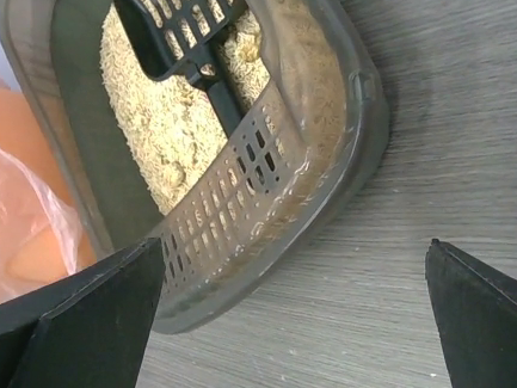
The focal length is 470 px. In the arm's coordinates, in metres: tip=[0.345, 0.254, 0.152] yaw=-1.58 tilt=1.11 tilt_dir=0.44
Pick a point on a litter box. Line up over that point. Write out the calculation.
Litter box: pixel (313, 136)
Going straight down, the gripper lands at: (464, 239)
Offset right in the picture ≈ -0.038 m
Offset up in the picture ≈ 0.050 m
Picture right, in the arm's axes = (cos(yaw), sin(yaw)) = (cos(-1.58), sin(-1.58)) = (-0.009, -1.000)
Picture up, in the arm's axes = (-sin(yaw), cos(yaw)) = (1.000, -0.009)
Move = offset right · picture right + offset up · picture up = -0.038 · (-0.009, -1.000) + 0.050 · (1.000, -0.009) = (0.050, 0.038) m
Target = tip + move = (0.345, 0.254) + (0.050, 0.038) = (0.395, 0.292) m
Distance to move = √(0.050² + 0.038²) = 0.063 m
Already lined up (within 0.02 m)? 0.063 ≥ 0.02, so no
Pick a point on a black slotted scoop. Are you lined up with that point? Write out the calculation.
Black slotted scoop: pixel (178, 1)
Going straight down, the gripper lands at: (464, 239)
Offset right in the picture ≈ -0.202 m
Offset up in the picture ≈ 0.182 m
Picture right, in the arm's axes = (cos(yaw), sin(yaw)) = (cos(-1.58), sin(-1.58)) = (-0.009, -1.000)
Picture up, in the arm's axes = (-sin(yaw), cos(yaw)) = (1.000, -0.009)
Move = offset right · picture right + offset up · picture up = -0.202 · (-0.009, -1.000) + 0.182 · (1.000, -0.009) = (0.184, 0.200) m
Target = tip + move = (0.345, 0.254) + (0.184, 0.200) = (0.529, 0.454) m
Distance to move = √(0.184² + 0.200²) = 0.272 m
Lined up (within 0.02 m)? 0.272 ≥ 0.02, so no
